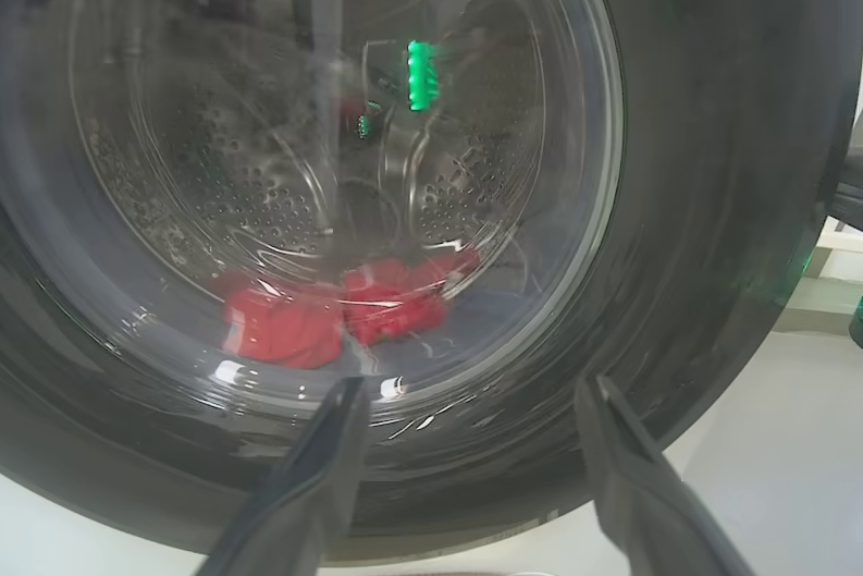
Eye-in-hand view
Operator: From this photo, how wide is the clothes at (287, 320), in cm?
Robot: 7.2 cm
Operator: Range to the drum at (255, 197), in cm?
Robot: 33.7 cm
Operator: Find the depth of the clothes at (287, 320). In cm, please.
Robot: 35.7 cm
